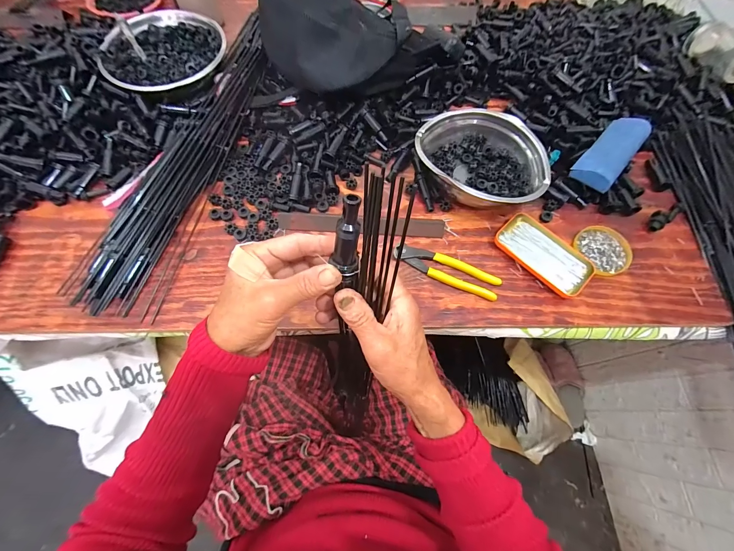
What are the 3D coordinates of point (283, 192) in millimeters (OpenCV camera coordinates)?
(-139, -138, 534)

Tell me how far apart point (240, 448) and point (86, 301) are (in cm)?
31.2

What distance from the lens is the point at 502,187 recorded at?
1.804 feet

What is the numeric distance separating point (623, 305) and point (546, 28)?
62.1 cm

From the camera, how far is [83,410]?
2.560 feet

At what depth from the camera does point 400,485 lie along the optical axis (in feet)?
1.587

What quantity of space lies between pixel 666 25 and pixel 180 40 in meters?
1.103

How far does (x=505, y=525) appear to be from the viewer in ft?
0.884

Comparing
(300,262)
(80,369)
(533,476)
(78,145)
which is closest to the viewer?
(300,262)

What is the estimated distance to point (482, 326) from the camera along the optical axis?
470mm

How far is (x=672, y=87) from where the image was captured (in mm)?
639

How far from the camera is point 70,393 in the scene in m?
0.747

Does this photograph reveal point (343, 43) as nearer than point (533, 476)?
Yes

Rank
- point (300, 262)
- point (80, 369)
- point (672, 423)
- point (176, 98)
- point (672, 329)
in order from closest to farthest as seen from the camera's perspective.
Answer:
point (300, 262)
point (672, 329)
point (176, 98)
point (80, 369)
point (672, 423)

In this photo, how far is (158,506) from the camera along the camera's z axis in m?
0.272

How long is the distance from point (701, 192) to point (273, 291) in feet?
2.426

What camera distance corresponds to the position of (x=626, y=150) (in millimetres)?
517

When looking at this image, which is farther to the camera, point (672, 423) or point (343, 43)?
point (672, 423)

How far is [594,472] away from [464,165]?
1163 millimetres

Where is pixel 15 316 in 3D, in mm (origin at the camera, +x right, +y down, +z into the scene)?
(-508, 60, 461)

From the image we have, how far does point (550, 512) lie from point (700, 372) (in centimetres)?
64.6

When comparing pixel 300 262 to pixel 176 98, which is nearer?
pixel 300 262

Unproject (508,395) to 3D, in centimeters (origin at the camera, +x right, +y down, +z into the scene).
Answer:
(46.4, 39.3, 104.6)
